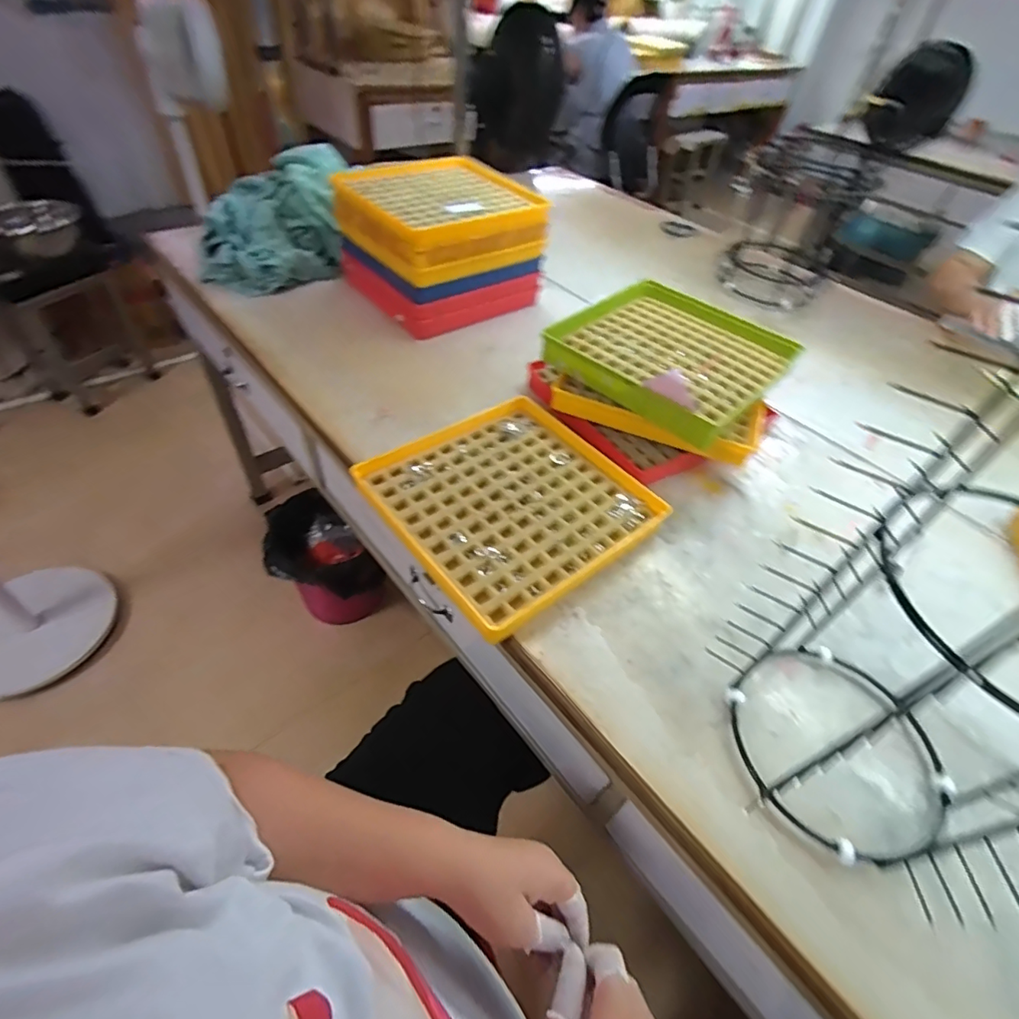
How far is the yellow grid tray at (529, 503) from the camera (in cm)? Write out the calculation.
Opposite edges: (447, 427), (576, 589)
Real span ≈ 24.8 cm
Apparent span = √((576 - 447)² + (589 - 427)²) = 207 px
Focal length ≈ 520 px
Distance = focal length · real span / apparent span = 520 · 24.8 / 207 = 62.3 cm
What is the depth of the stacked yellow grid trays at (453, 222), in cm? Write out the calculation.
Opposite edges: (338, 227), (548, 206)
Real span ≈ 36.6 cm
Apparent span = √((548 - 338)² + (227 - 206)²) = 211 px
Distance = focal length · real span / apparent span = 520 · 36.6 / 211 = 90.2 cm
